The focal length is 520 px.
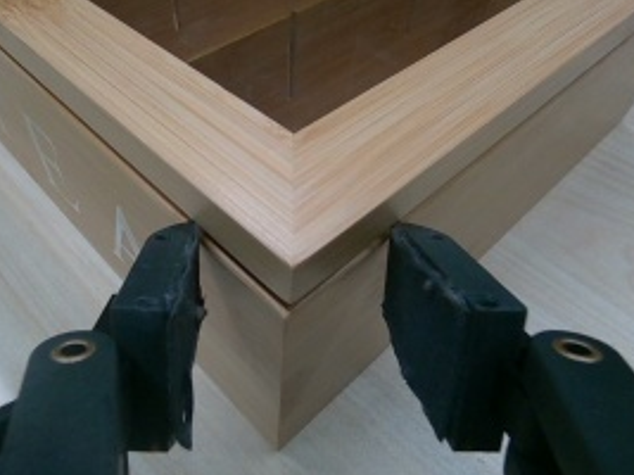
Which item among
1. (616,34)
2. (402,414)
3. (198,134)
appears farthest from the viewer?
(402,414)

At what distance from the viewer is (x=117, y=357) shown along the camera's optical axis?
0.064 m

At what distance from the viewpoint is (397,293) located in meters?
0.091

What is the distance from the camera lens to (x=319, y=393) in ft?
0.454

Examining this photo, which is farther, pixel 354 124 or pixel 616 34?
pixel 616 34

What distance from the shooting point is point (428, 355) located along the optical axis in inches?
3.23

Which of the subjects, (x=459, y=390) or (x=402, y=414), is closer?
(x=459, y=390)

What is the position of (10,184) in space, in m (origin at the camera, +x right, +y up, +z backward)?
(-0.135, 0.023, -0.210)

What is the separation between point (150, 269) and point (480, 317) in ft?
0.153

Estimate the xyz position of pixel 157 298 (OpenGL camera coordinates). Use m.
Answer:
(-0.021, -0.008, -0.067)

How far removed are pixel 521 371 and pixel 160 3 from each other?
0.209 metres

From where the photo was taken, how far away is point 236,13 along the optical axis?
24.8 cm

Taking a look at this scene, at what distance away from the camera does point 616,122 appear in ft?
0.845

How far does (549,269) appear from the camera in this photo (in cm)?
20.5

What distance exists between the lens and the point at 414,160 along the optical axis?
0.091 meters

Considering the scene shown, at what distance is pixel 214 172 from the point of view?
8.5 cm

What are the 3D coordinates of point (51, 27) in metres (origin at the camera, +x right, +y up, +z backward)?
(-0.065, 0.052, -0.118)

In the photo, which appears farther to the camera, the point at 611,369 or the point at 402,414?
the point at 402,414

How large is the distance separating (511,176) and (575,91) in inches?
1.12

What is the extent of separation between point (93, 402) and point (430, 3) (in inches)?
8.81

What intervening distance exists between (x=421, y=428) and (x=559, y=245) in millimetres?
98

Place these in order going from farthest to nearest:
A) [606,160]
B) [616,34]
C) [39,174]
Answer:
1. [606,160]
2. [39,174]
3. [616,34]

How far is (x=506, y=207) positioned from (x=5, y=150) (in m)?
0.215
